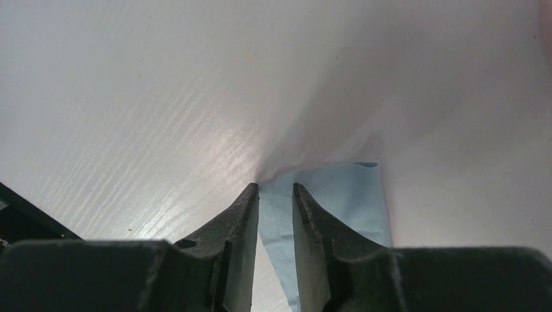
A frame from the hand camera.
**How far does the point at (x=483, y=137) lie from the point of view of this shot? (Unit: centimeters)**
I'd say 13.1 cm.

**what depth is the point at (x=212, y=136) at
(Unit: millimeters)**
145 mm or so.

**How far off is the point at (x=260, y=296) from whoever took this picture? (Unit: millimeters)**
Maybe 184 mm.

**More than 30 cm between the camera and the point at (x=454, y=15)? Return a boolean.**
false

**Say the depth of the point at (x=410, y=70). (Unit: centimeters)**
That's 12.4 cm.

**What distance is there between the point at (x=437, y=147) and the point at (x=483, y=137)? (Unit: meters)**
I'd say 0.020 m.

